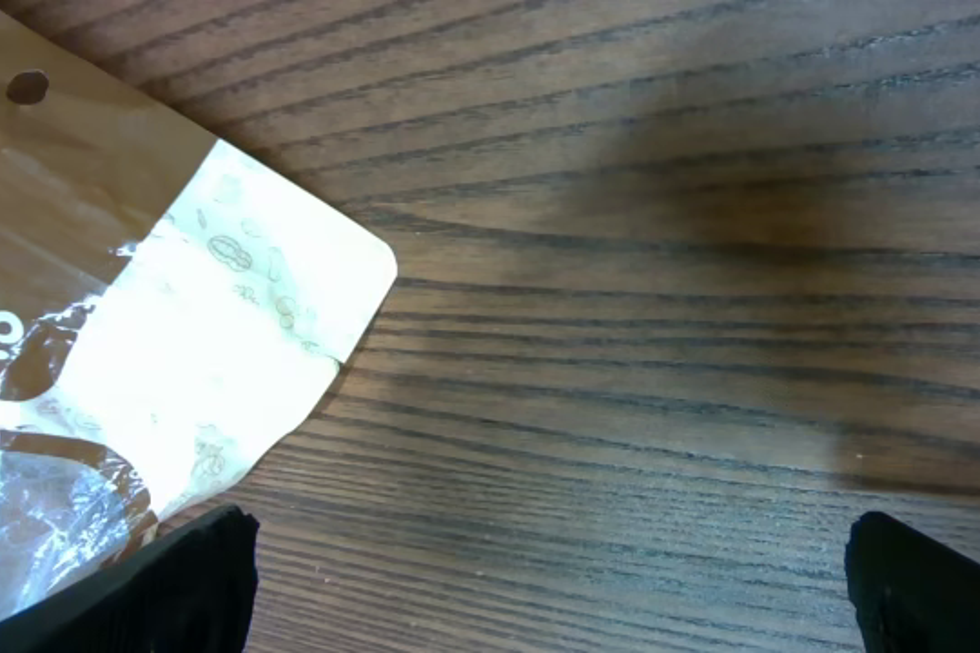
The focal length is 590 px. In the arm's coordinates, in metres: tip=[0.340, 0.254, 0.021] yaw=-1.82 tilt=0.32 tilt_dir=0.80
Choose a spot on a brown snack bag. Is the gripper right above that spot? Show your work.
Brown snack bag: at (191, 287)
Going straight down, the gripper lands at: (605, 457)
Gap right in the image ≈ -0.099 m
Gap up in the image ≈ 0.031 m
Image right, in the arm's axes = (cos(yaw), sin(yaw)) = (cos(-1.82), sin(-1.82)) = (-0.247, -0.969)
Image up, in the arm's axes = (-sin(yaw), cos(yaw)) = (0.969, -0.247)
Move = gap right × image right + gap up × image up = -0.099 × (-0.247, -0.969) + 0.031 × (0.969, -0.247) = (0.054, 0.088) m
Goal = tip + move = (0.340, 0.254) + (0.054, 0.088) = (0.394, 0.342) m
Distance to move = √(0.054² + 0.088²) = 0.103 m
Lined up (within 0.02 m)? 0.103 ≥ 0.02, so no
